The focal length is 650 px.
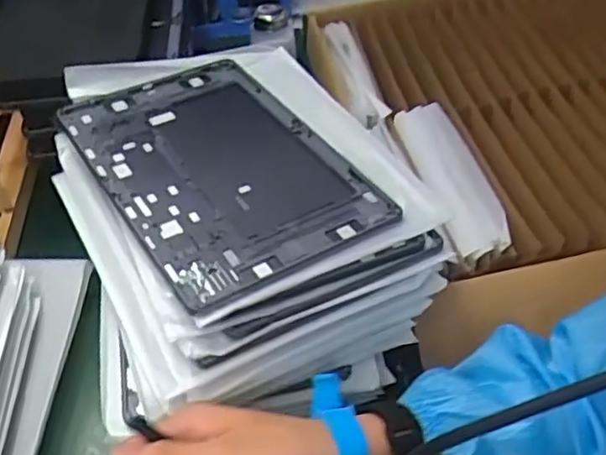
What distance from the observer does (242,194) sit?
0.476 metres

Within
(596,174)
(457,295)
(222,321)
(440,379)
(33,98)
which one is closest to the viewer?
(222,321)

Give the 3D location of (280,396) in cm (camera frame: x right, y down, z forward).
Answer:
(-1.6, 12.2, 46.9)

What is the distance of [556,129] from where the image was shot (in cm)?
72.7

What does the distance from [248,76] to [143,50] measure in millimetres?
177

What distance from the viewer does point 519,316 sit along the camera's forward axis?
528mm

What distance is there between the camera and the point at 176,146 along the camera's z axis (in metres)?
0.518

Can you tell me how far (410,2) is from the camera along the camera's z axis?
801mm

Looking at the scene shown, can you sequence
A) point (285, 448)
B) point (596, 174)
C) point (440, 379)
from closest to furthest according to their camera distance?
point (285, 448) → point (440, 379) → point (596, 174)

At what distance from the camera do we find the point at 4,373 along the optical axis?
506 millimetres

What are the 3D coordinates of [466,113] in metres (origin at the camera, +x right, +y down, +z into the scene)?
(0.178, -0.124, 0.709)

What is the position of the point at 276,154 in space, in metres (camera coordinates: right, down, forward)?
(-0.021, -0.058, 0.509)

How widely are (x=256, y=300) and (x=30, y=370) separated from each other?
0.240 m

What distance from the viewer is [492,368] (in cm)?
46.3

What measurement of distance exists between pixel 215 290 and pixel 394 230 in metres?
0.130

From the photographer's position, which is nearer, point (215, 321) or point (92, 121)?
point (215, 321)

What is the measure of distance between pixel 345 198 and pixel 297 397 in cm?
14.9

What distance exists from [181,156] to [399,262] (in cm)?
19.1

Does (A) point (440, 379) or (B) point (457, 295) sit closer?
(A) point (440, 379)

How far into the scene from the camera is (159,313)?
40.7cm

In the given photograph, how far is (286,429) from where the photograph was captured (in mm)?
373

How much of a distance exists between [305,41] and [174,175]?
0.431 m

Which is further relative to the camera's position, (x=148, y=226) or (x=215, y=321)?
(x=148, y=226)
